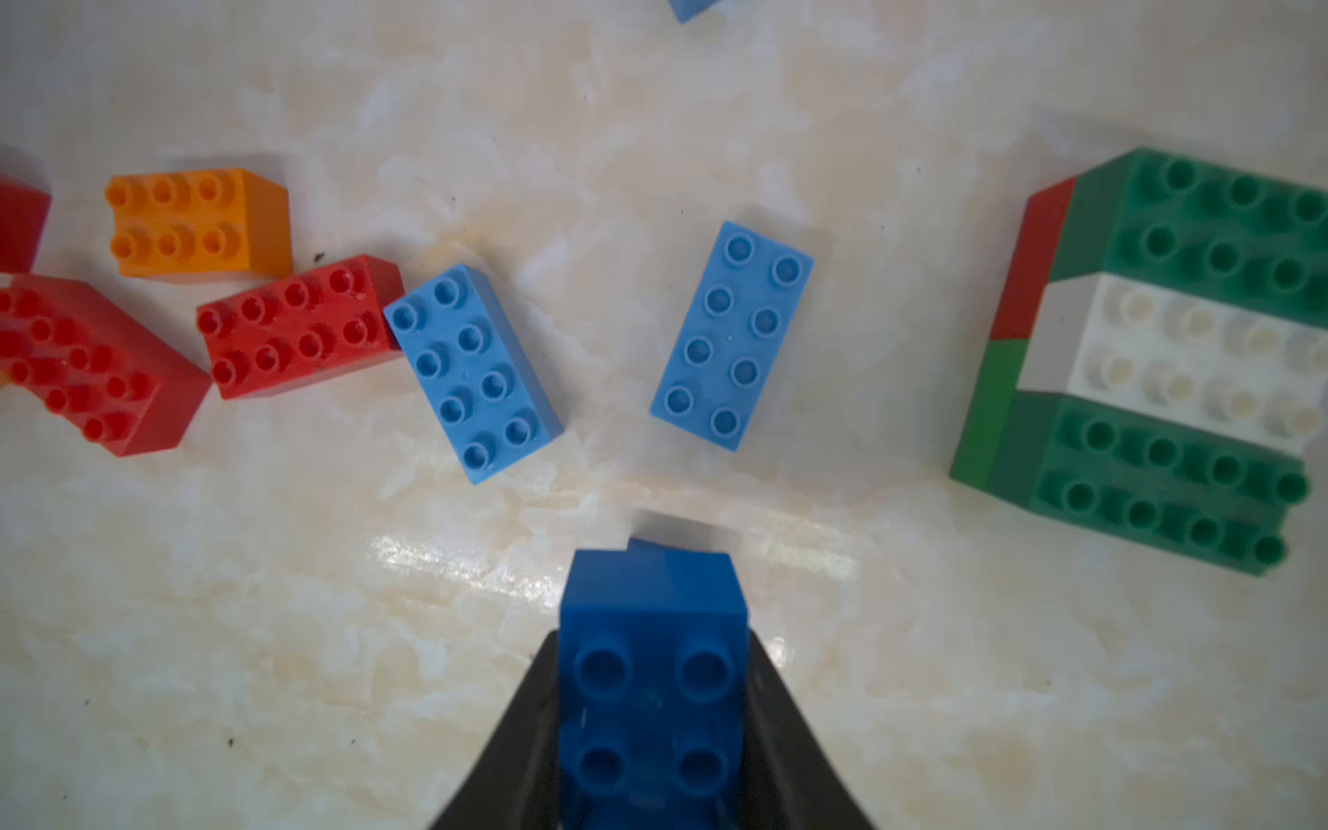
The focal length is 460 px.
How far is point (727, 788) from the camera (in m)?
0.08
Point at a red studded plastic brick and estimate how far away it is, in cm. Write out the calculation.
Position in the image: (301, 330)
Edge pixels: (209, 356), (386, 304)
Size in the image = sqrt((386 - 209)^2 + (356 - 304)^2) = 184 px
Physical size: about 6.8 cm
Distance = focal length * physical size / size in the image = 460 * 6.8 / 184 = 17.0 cm
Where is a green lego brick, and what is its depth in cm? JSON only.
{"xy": [1155, 482], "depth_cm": 13.0}
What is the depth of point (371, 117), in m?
0.18
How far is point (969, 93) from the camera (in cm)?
16.5
